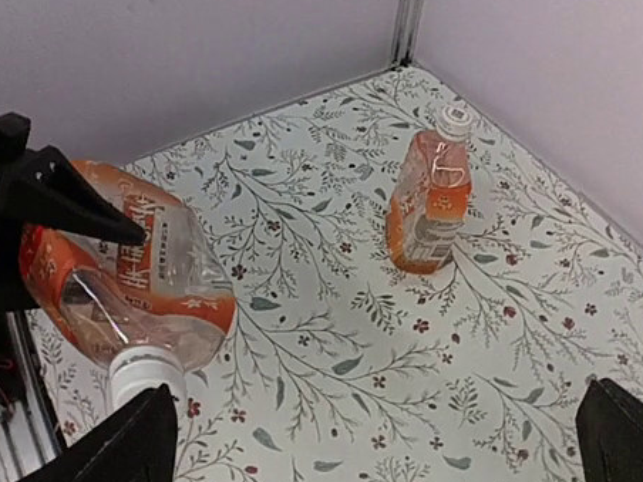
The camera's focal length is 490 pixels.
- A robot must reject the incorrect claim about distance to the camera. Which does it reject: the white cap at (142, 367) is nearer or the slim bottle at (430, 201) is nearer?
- the slim bottle is nearer
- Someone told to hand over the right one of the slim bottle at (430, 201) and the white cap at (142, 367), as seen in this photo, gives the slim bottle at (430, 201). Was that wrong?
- no
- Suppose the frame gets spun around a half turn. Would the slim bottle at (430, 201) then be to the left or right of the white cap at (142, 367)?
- left
